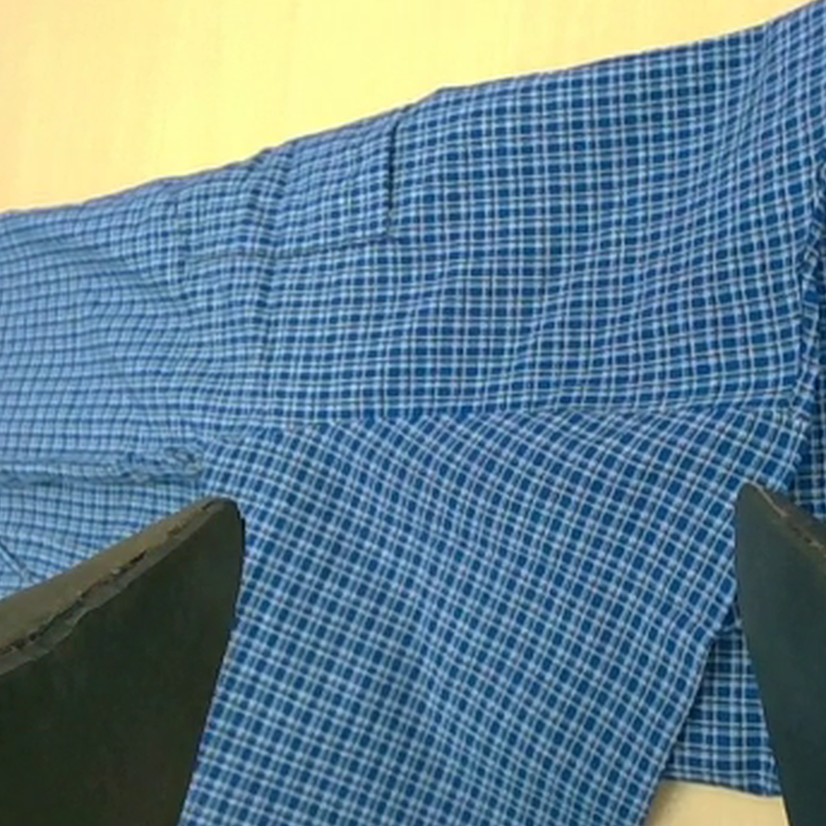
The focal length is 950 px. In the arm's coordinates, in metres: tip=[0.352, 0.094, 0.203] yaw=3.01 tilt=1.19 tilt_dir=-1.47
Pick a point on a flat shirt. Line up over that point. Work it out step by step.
Flat shirt: at (539, 291)
Spot straight below the gripper: (779, 571)
Offset right in the image ≈ -0.075 m
Offset up in the image ≈ 0.100 m
Image right, in the arm's axes = (cos(yaw), sin(yaw)) = (cos(3.01), sin(3.01)) = (-0.991, 0.131)
Image up, in the arm's axes = (-sin(yaw), cos(yaw)) = (-0.131, -0.991)
Move = offset right × image right + offset up × image up = -0.075 × (-0.991, 0.131) + 0.100 × (-0.131, -0.991) = (0.061, -0.109) m
New position = tip + move = (0.352, 0.094) + (0.061, -0.109) = (0.413, -0.015) m
Length of the move = √(0.061² + (-0.109)²) = 0.125 m
Lined up already (within 0.02 m)? 0.125 ≥ 0.02, so no
